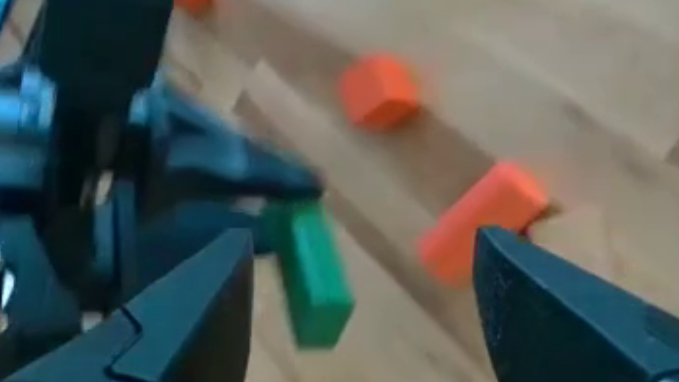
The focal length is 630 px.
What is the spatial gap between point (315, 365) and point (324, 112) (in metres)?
0.15

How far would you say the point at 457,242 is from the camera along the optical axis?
315 millimetres

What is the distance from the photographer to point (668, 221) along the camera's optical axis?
0.912 ft

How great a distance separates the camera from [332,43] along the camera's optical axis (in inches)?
15.79

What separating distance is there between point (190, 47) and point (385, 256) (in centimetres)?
24.3

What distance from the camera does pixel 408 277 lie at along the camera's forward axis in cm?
35.4

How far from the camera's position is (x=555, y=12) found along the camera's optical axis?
314 mm

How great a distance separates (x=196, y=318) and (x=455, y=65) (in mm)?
296

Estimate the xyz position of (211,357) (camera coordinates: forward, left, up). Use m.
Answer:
(0.078, 0.016, -0.020)

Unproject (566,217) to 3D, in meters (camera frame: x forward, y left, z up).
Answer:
(0.292, -0.102, -0.011)

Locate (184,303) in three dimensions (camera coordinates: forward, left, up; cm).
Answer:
(7.7, 1.9, -1.3)

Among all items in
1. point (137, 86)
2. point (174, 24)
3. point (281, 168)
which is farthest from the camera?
point (174, 24)

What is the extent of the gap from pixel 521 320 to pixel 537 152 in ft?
0.79

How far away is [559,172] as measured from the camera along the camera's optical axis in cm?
30.8

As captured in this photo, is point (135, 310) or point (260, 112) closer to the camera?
point (135, 310)

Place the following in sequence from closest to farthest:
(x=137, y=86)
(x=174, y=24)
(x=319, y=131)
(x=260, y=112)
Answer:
1. (x=137, y=86)
2. (x=319, y=131)
3. (x=260, y=112)
4. (x=174, y=24)

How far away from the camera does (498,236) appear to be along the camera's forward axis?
10.3 centimetres

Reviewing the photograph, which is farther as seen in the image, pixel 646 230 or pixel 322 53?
pixel 322 53

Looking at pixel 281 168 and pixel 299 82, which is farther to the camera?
pixel 299 82

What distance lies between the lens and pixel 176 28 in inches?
19.88

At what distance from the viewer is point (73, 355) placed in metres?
0.06

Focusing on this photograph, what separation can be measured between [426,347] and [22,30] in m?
0.56

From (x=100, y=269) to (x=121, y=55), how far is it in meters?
0.08
